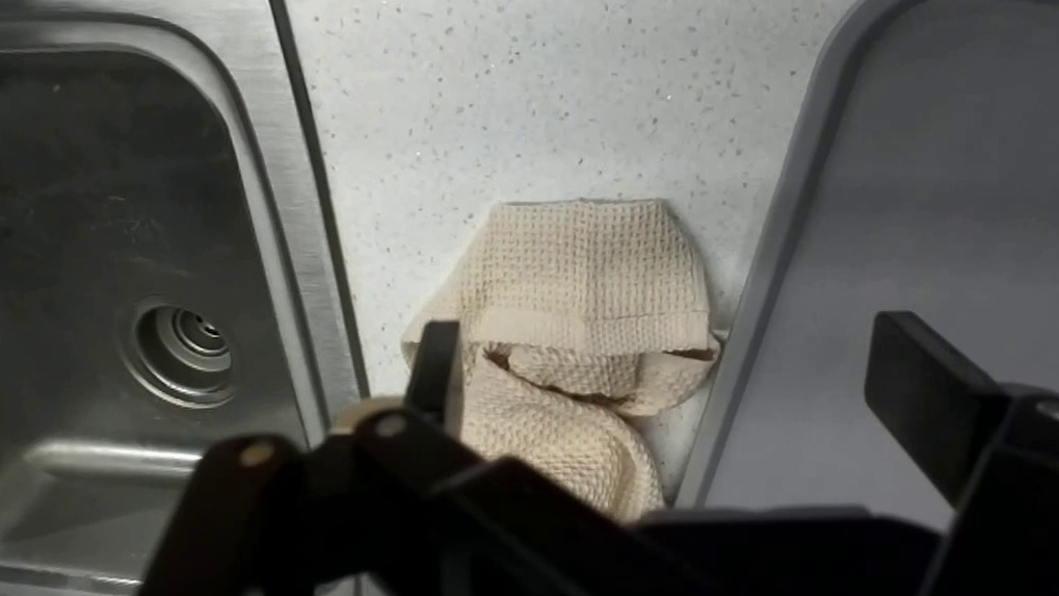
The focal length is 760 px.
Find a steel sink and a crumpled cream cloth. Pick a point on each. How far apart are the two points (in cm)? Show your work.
Steel sink: pixel (297, 156), depth: about 38.4 cm
Crumpled cream cloth: pixel (579, 281), depth: about 36.6 cm
Difference across the image: about 15.5 cm
Depth difference = 38.4 - 36.6 = 1.8 cm
Total distance = sqrt(difference across the image^2 + depth difference^2) = sqrt(15.5^2 + 1.8^2) = 15.6 cm
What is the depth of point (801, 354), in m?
0.39
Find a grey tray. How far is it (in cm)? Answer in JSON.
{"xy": [1025, 156], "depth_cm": 32.9}
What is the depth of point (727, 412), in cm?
40.8
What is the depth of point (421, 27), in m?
0.35
